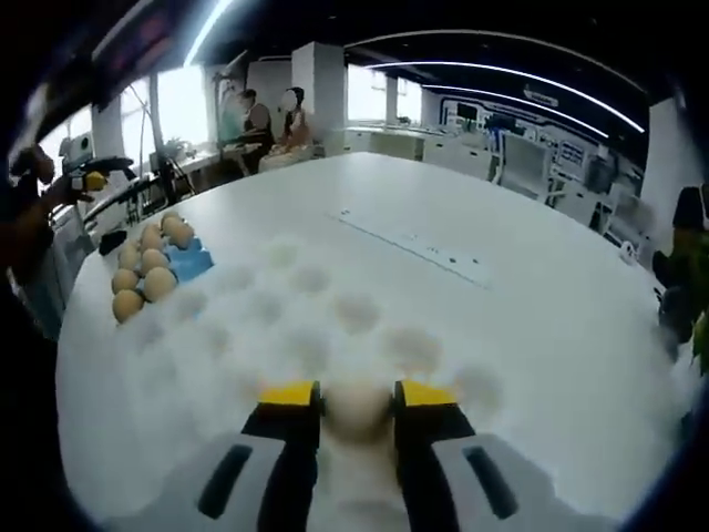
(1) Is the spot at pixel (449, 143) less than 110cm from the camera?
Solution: no
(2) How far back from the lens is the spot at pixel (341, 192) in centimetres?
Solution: roughly 48.8cm
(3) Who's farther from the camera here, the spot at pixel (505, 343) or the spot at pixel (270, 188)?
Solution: the spot at pixel (270, 188)
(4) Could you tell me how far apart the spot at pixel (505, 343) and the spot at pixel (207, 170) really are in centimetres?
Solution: roughly 243.5cm
